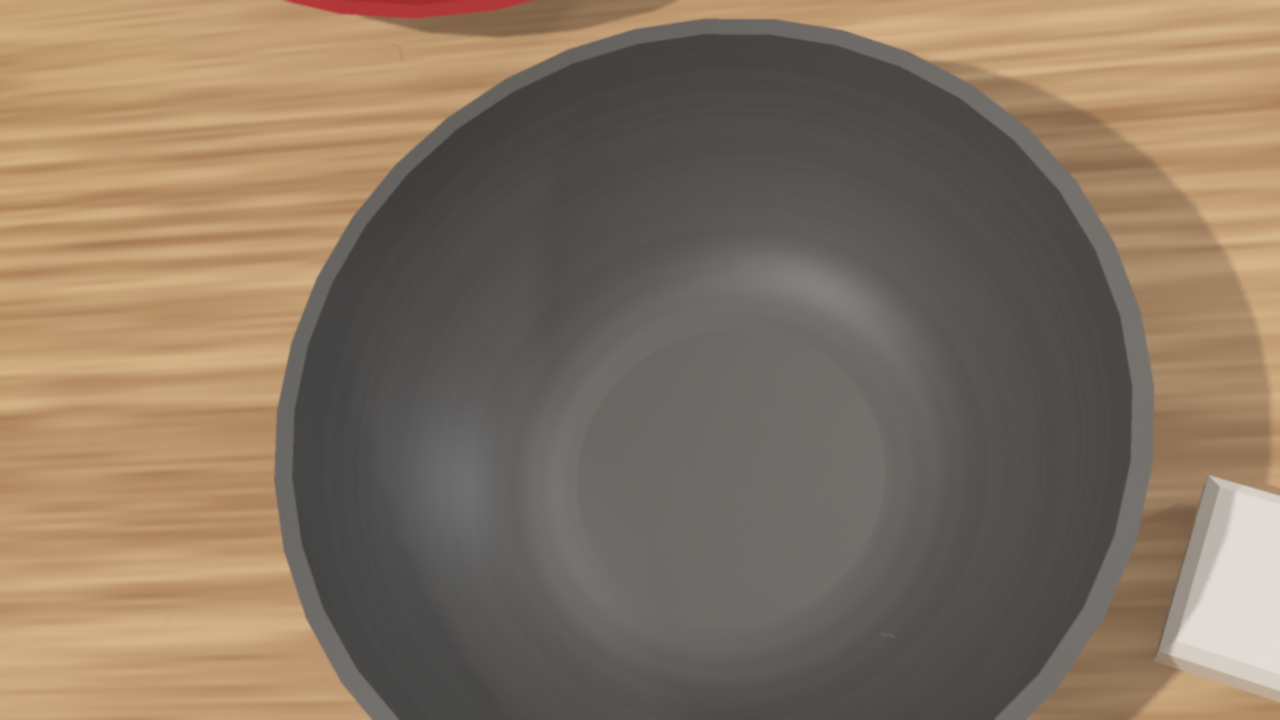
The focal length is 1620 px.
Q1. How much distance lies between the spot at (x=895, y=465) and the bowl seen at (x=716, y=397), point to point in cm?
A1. 3.4

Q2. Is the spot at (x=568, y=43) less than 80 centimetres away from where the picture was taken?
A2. yep

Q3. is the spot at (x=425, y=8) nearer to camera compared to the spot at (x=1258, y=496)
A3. nope

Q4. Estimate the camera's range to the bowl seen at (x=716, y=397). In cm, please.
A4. 28.7

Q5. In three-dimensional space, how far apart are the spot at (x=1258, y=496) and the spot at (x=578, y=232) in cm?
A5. 12.3

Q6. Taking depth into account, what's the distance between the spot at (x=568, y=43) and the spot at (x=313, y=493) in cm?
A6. 11.4

